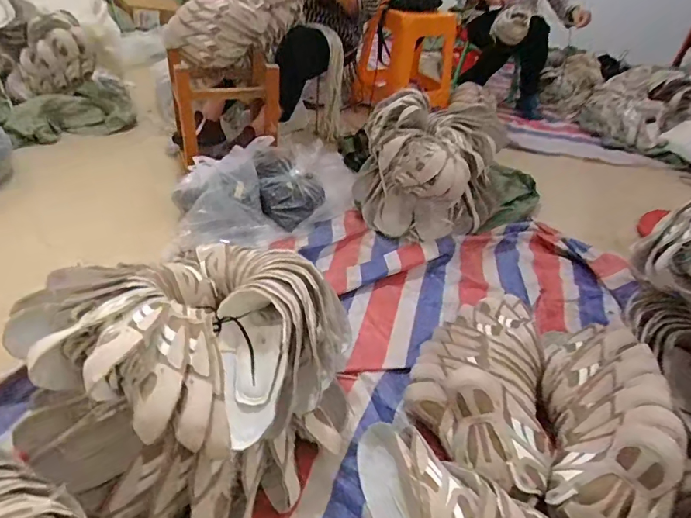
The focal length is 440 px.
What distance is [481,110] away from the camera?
128.8cm

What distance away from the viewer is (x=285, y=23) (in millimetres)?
1433

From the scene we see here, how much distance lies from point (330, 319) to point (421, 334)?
34.6 cm

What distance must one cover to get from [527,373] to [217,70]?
1.290 m

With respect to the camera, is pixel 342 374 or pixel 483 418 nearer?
pixel 483 418

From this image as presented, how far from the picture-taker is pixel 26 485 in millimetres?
594

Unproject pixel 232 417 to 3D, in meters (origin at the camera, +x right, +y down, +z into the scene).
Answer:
(-0.179, 0.251, 0.698)

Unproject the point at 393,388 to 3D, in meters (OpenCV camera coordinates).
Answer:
(0.101, 0.272, 0.930)

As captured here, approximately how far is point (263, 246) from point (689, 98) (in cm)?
181.5

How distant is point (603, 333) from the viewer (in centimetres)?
85.0

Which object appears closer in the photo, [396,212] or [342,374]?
[342,374]

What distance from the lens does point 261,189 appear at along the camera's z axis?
1.364 m

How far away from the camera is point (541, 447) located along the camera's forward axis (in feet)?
2.451

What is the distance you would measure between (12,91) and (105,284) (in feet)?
4.495

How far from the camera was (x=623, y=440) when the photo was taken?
0.692 metres

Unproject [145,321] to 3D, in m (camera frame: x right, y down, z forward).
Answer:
(-0.302, 0.094, 0.668)

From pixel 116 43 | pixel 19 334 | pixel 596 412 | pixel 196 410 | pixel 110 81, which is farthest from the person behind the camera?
pixel 116 43

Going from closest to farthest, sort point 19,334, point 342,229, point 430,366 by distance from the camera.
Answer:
point 19,334 → point 430,366 → point 342,229

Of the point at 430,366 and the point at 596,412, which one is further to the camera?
the point at 430,366

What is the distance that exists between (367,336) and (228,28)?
1012 millimetres

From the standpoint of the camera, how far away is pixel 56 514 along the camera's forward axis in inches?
22.04

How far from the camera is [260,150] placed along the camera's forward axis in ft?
4.586

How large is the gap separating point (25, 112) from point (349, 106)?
1216 millimetres
